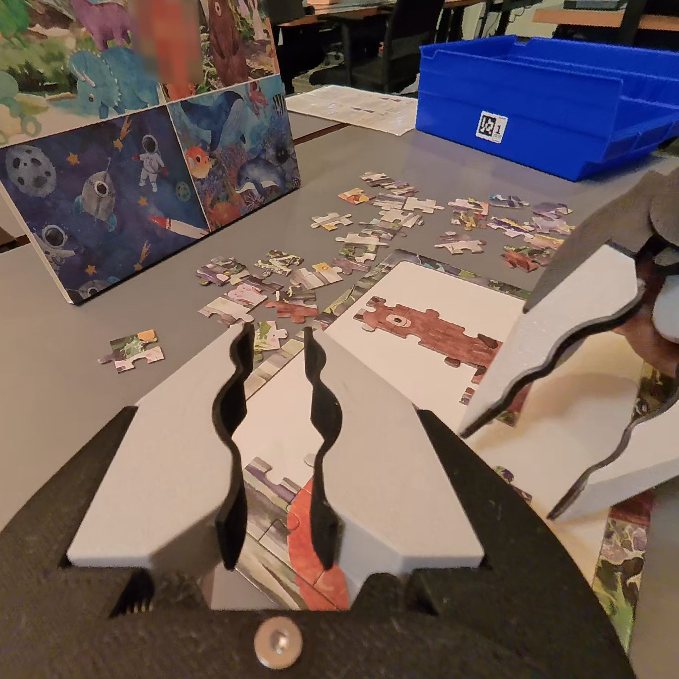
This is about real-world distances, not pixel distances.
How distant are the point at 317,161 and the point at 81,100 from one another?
12.86 inches

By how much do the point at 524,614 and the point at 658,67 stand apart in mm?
769

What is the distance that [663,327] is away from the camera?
19.8 cm

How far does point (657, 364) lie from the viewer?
0.724ft

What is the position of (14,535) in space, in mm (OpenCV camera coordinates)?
(-55, 33, 57)

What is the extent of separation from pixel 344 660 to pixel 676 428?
165 millimetres

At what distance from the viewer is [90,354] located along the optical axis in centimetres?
25.3

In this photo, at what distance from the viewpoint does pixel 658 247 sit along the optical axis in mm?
189

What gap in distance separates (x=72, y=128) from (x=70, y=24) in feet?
0.21

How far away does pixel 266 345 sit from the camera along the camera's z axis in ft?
0.91

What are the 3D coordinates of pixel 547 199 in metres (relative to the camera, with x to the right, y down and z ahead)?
(0.222, -0.152, 0.500)

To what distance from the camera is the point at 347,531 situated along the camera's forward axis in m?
0.07

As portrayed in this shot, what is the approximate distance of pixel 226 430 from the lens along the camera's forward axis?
0.09m

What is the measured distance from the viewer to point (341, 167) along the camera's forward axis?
0.55m

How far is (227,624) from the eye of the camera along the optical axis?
47 mm

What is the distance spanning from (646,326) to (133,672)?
242 millimetres

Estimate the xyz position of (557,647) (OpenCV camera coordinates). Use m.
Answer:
(0.028, 0.042, 0.055)
